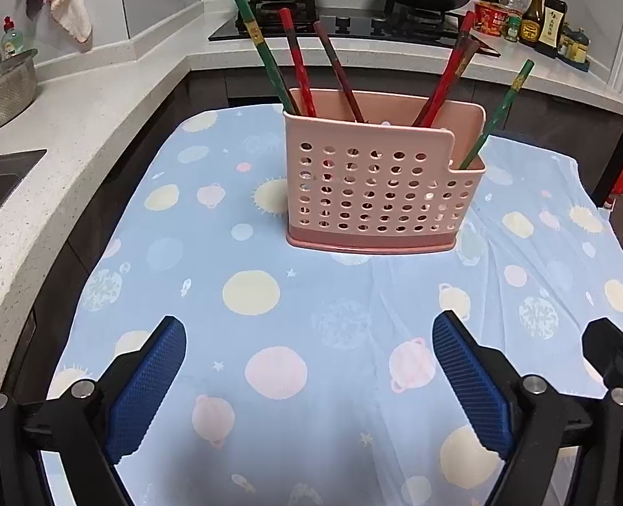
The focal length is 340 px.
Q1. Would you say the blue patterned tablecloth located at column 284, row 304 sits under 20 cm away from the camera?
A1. No

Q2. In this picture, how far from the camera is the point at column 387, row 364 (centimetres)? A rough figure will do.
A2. The point at column 387, row 364 sits about 27 cm away.

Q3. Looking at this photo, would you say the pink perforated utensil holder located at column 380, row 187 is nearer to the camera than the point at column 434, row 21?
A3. Yes

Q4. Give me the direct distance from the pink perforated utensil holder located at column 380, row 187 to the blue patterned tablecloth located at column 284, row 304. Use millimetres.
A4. Approximately 135 mm.

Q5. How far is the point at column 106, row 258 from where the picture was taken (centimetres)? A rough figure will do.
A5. Approximately 33 cm.

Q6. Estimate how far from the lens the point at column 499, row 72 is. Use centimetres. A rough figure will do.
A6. It's roughly 64 cm from the lens.

